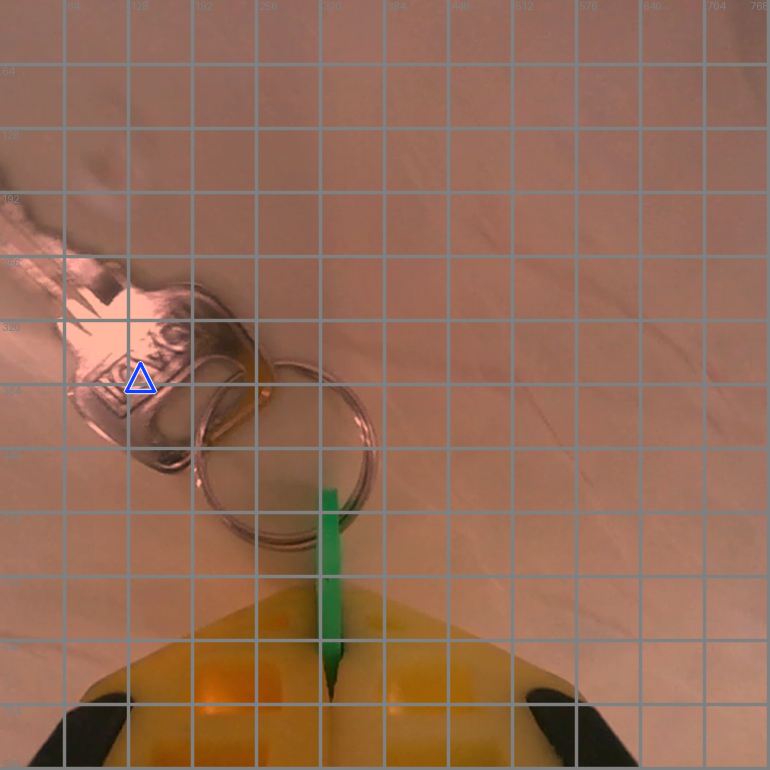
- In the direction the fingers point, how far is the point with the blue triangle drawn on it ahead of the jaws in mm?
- 6 millimetres.
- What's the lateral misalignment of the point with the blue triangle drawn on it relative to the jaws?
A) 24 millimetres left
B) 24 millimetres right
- A) 24 millimetres left
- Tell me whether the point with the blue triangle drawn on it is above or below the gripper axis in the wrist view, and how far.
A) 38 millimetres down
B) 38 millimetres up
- B) 38 millimetres up
